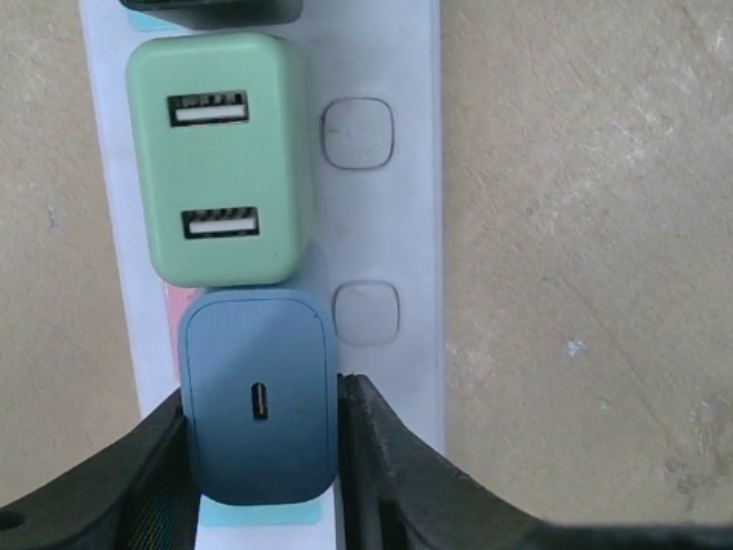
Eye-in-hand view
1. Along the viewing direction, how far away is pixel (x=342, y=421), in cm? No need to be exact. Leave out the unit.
14
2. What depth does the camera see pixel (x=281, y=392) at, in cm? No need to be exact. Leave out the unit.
12
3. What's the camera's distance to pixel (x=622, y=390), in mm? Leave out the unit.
199
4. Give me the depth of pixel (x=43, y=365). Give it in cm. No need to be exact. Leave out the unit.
20
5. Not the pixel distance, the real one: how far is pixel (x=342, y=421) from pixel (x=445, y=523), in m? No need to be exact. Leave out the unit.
0.06
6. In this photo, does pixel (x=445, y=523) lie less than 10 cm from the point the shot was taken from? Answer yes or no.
yes
